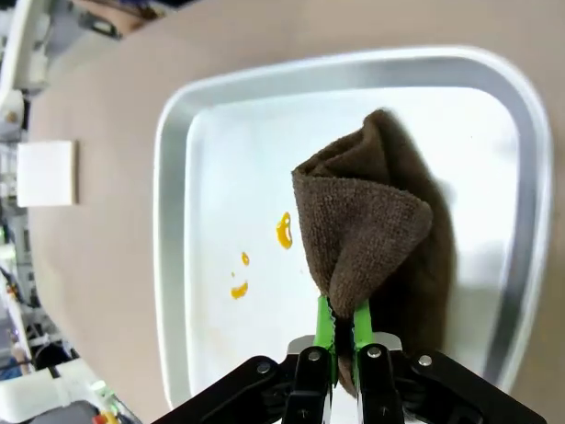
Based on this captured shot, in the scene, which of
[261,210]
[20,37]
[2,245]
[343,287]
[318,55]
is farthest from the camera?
[2,245]

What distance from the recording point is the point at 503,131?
149 millimetres

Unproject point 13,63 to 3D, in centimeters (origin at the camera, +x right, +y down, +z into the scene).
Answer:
(-125.8, -70.8, 109.0)

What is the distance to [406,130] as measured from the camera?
0.183 metres

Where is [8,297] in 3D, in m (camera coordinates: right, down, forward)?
(-2.036, 0.624, 1.839)

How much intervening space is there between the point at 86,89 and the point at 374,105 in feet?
1.501

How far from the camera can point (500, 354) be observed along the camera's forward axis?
14.8 cm

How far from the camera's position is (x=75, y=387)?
67.5 cm

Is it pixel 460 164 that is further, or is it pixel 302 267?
pixel 302 267

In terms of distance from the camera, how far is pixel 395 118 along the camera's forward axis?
7.35 inches

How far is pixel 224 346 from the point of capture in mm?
287

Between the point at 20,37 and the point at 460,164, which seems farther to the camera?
the point at 20,37

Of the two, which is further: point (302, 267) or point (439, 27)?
point (302, 267)

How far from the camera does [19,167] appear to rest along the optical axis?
42.2 centimetres

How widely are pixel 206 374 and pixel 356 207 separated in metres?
0.268

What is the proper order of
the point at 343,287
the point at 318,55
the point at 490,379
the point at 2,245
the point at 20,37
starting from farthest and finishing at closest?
the point at 2,245 > the point at 20,37 > the point at 318,55 > the point at 490,379 > the point at 343,287

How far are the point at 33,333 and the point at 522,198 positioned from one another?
2.727 metres

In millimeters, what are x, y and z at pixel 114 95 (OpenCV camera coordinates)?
(-218, -153, 382)

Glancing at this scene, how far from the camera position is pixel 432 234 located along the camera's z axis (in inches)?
7.01

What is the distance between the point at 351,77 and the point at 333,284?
13.2 centimetres

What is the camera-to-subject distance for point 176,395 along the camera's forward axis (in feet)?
1.031

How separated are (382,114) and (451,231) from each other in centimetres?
7.9

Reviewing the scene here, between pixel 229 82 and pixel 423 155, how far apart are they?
5.76 inches
